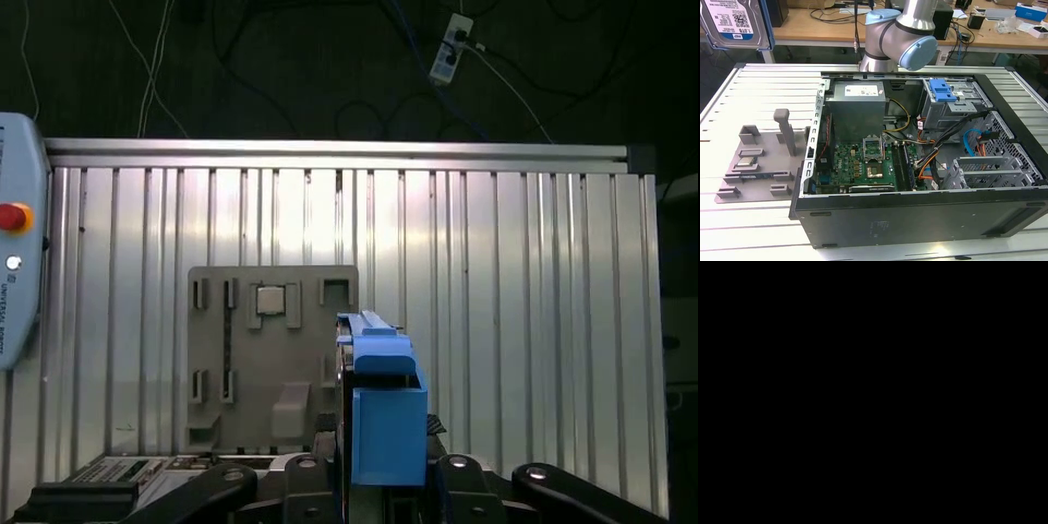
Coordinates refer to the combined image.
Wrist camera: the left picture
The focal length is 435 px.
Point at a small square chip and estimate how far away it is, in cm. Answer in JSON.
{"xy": [275, 303], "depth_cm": 52.1}
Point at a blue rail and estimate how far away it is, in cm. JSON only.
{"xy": [384, 420], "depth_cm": 11.2}
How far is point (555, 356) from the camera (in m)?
0.548
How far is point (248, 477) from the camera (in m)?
0.105
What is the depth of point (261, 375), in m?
0.522
